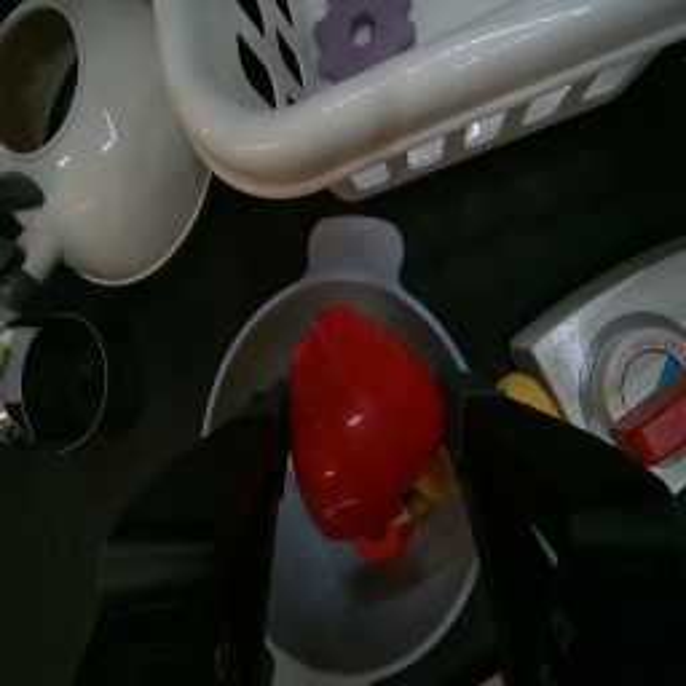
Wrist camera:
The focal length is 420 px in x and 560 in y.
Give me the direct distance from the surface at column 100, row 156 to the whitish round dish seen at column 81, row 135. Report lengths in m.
0.008 m
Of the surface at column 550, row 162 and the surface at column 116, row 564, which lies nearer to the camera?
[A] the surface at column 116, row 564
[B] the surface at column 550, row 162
A
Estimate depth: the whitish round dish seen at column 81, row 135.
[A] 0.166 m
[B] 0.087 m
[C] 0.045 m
A
